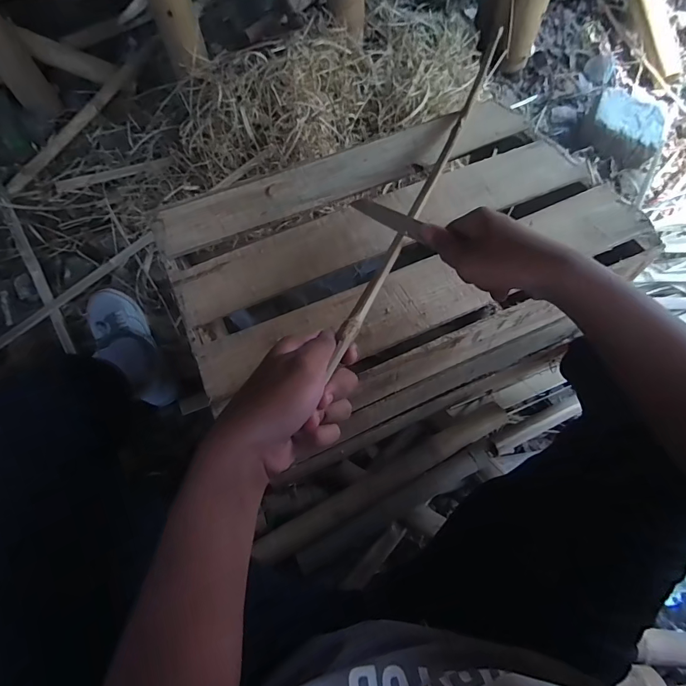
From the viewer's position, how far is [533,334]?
596mm

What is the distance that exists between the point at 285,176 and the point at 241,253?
0.502 ft

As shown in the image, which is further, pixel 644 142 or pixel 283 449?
pixel 644 142

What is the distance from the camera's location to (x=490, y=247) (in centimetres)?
35.2

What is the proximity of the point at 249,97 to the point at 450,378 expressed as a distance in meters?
0.864

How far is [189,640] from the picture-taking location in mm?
260

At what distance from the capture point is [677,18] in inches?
56.10

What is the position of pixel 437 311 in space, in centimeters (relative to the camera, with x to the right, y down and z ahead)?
(11.3, -3.6, 46.6)

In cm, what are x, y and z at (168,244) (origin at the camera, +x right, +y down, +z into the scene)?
(-23.0, -12.9, 52.1)

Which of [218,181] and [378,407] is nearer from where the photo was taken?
[378,407]

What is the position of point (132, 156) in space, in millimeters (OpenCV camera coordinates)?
(-583, -517, 1105)

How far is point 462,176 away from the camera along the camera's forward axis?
22.41 inches

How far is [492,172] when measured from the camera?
574 mm

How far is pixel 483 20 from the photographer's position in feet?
4.157

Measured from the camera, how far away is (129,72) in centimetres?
118.8

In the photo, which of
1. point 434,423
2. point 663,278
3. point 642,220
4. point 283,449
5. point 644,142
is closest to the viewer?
point 283,449

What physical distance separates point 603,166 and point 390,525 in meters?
1.159

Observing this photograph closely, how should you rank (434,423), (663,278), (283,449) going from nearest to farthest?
1. (283,449)
2. (434,423)
3. (663,278)

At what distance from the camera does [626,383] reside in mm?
340

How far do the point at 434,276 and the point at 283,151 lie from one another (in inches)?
26.54

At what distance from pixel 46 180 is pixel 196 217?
827 mm

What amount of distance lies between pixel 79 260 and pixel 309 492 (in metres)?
0.773
